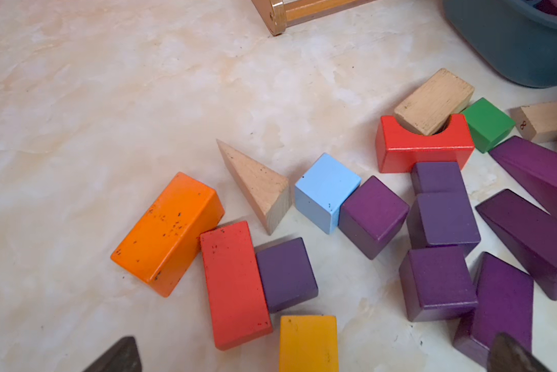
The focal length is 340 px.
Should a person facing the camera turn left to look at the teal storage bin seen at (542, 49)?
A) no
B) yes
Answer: B)
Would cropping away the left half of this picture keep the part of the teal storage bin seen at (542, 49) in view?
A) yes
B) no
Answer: A)
